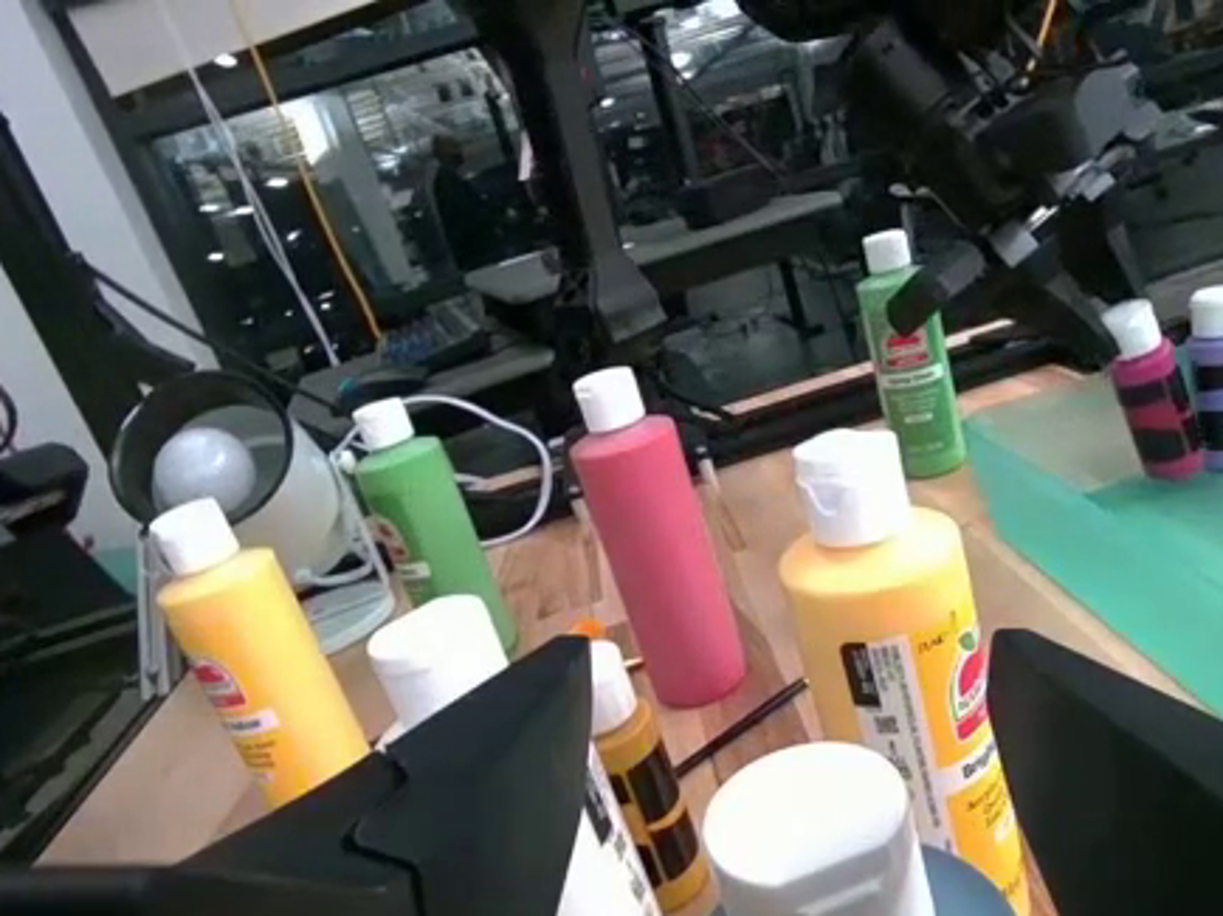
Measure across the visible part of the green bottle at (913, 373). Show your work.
True size ≈ 16.1 cm
Edges: (880, 235), (938, 474)
Size in pixels = sqrt((938 - 880)^2 + (474 - 235)^2) = 246 px
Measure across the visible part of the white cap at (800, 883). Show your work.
True size ≈ 2.6 cm
Edges: (724, 902), (918, 856)
Size in pixels = sqrt((918 - 724)^2 + (902 - 856)^2) = 199 px
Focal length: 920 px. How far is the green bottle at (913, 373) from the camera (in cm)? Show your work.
Distance from the camera = focal length * true size / size in pixels = 920 * 16.1 / 246 = 60.2 cm
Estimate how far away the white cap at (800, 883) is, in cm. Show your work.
Distance from the camera = focal length * true size / size in pixels = 920 * 2.6 / 199 = 12.0 cm
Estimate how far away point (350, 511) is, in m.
0.67
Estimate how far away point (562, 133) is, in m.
0.63
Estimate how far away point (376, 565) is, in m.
0.69
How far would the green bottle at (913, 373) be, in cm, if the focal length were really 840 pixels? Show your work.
Distance from the camera = focal length * true size / size in pixels = 840 * 16.1 / 246 = 55.0 cm
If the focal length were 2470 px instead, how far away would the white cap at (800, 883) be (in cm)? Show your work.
Distance from the camera = focal length * true size / size in pixels = 2470 * 2.6 / 199 = 32.3 cm
